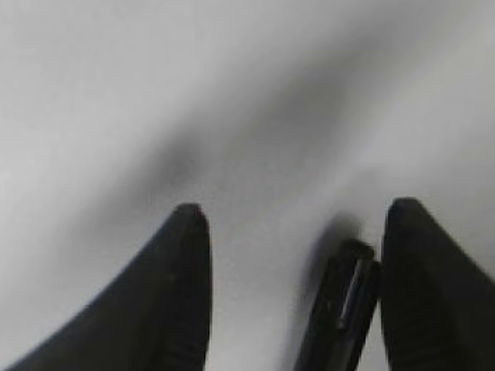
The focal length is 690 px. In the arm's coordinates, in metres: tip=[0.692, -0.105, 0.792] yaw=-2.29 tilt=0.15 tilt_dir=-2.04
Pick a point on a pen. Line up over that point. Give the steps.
Pen: at (341, 316)
Going straight down, the gripper lands at: (285, 202)
Gap right in the picture ≈ 0.010 m
Gap up in the picture ≈ -0.024 m
Picture right, in the arm's axes = (cos(yaw), sin(yaw)) = (cos(-2.29), sin(-2.29)) = (-0.659, -0.752)
Picture up, in the arm's axes = (-sin(yaw), cos(yaw)) = (0.752, -0.659)
Move = gap right × picture right + gap up × picture up = 0.010 × (-0.659, -0.752) + (-0.024) × (0.752, -0.659) = (-0.025, 0.008) m
Target = tip + move = (0.692, -0.105) + (-0.025, 0.008) = (0.667, -0.097) m
Distance to move = √((-0.025)² + 0.008²) = 0.026 m
Lined up to begin with (within 0.02 m)? 0.026 ≥ 0.02, so no
